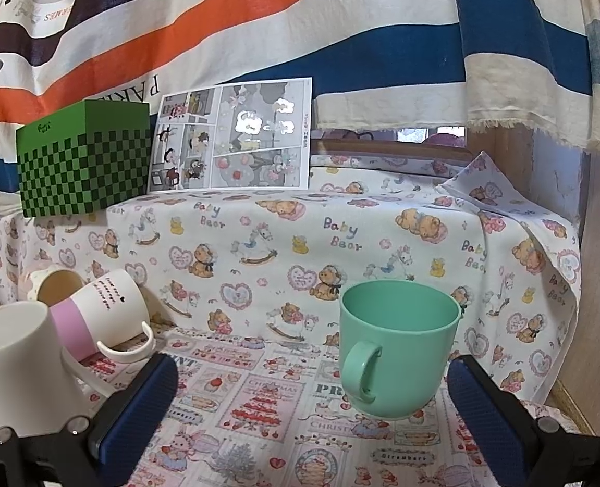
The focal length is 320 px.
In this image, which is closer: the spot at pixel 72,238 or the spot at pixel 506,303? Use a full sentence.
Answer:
Out of the spot at pixel 72,238 and the spot at pixel 506,303, closest to the camera is the spot at pixel 506,303.
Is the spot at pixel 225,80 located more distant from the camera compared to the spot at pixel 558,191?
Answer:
yes
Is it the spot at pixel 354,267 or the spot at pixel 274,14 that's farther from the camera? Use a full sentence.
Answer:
From the camera's viewpoint, the farther of the spot at pixel 354,267 and the spot at pixel 274,14 is the spot at pixel 274,14.
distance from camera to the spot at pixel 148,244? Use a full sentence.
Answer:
From the lens, the spot at pixel 148,244 is about 13.0 inches away.
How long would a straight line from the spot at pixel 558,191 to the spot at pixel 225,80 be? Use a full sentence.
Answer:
Taking depth into account, the spot at pixel 558,191 and the spot at pixel 225,80 are 17.8 inches apart.
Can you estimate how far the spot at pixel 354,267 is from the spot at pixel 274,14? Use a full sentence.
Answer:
Taking depth into account, the spot at pixel 274,14 and the spot at pixel 354,267 are 14.0 inches apart.
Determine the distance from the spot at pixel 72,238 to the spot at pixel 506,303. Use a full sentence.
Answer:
The spot at pixel 506,303 lies at a distance from the spot at pixel 72,238 of about 20.6 inches.
